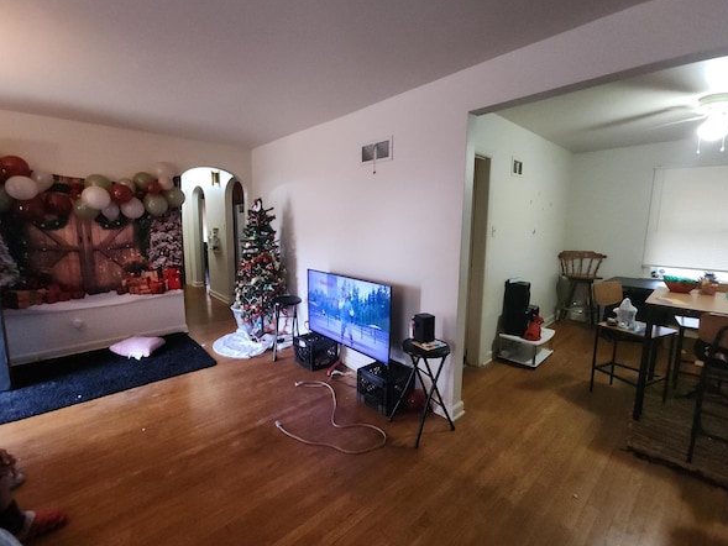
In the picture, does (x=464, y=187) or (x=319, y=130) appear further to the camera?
(x=319, y=130)

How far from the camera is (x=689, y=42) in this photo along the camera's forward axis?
146 centimetres

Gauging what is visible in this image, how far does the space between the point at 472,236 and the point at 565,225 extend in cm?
271

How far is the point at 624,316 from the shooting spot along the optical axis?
2821 millimetres

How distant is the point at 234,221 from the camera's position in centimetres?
570

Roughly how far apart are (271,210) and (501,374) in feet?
10.9

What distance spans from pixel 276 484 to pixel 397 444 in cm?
83

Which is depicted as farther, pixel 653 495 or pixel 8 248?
pixel 8 248

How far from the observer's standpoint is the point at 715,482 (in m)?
1.94

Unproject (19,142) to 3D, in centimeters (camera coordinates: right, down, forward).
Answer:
(-350, -133, 316)

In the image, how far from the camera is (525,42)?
185 cm

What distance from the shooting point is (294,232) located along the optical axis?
4.00 meters

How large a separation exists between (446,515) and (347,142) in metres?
2.95

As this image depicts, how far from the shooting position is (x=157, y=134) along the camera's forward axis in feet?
12.8

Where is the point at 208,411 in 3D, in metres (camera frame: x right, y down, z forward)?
(-1.25, 1.11, 2.56)

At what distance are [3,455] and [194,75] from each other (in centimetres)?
244

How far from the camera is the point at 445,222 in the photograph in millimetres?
2385

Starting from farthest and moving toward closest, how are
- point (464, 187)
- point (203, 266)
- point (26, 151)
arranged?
1. point (203, 266)
2. point (26, 151)
3. point (464, 187)

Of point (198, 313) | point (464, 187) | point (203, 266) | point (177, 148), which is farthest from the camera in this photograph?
point (203, 266)

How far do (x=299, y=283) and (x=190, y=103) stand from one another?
2188 millimetres

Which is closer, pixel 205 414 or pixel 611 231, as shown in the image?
pixel 205 414

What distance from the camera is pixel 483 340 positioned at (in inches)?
135

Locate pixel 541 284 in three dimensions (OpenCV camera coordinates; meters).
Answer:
(2.45, 0.15, 4.52)
